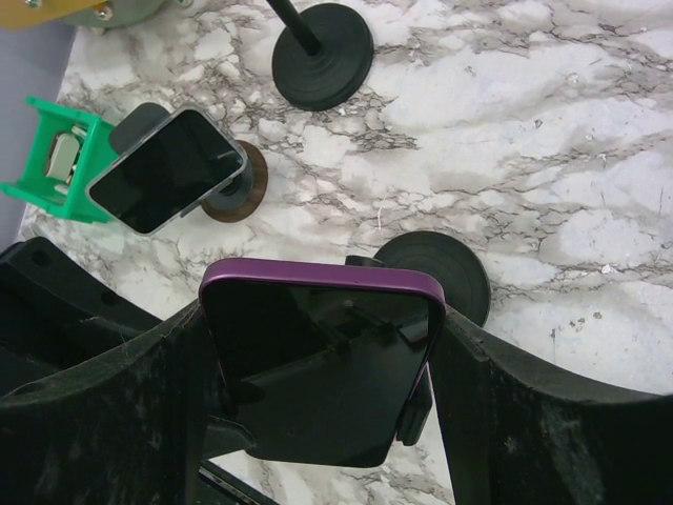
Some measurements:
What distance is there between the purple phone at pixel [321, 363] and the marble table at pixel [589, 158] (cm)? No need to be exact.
approximately 31 centimeters

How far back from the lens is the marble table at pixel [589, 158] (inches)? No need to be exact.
approximately 13 inches

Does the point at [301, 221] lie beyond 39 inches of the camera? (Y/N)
N

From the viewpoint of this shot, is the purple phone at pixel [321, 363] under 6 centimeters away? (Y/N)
N

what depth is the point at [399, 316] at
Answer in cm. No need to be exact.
approximately 12 centimeters

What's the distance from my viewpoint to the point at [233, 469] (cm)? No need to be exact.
approximately 43 centimeters

